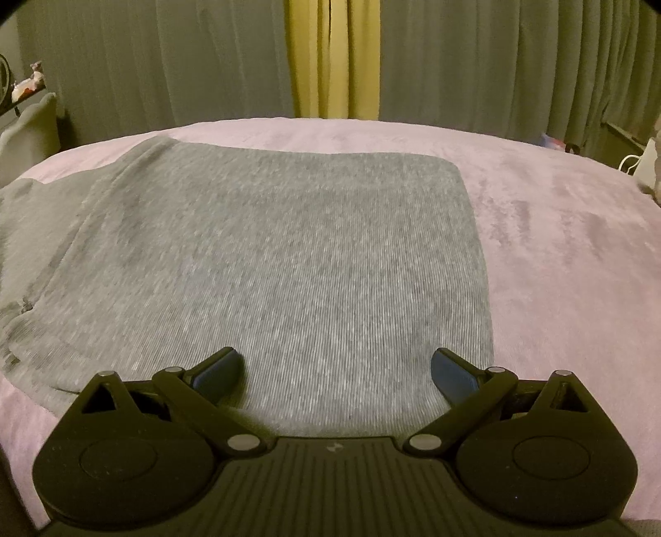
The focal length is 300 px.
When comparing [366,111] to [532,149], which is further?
[366,111]

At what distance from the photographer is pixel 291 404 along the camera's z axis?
0.447 ft

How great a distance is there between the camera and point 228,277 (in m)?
0.192

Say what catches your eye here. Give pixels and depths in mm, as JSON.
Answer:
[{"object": "pants", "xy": [288, 256], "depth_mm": 201}, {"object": "bed cover", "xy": [578, 247], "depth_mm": 201}]

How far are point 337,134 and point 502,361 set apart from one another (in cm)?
34.2

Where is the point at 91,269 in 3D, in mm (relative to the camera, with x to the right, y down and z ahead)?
(-197, -8, 196)

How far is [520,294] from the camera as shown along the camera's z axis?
0.568 ft

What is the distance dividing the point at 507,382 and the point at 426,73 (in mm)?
1147

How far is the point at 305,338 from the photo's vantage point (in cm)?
16.1

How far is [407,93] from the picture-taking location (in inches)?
37.31

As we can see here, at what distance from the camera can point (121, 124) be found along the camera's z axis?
3.437 ft

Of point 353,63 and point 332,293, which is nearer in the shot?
point 332,293

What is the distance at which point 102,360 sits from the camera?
146mm

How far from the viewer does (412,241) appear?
0.207 m

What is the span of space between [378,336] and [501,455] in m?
0.114

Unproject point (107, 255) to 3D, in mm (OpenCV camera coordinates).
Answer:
(-185, -19, 205)

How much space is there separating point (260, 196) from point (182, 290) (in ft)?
0.322

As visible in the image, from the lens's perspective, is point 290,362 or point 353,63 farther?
point 353,63
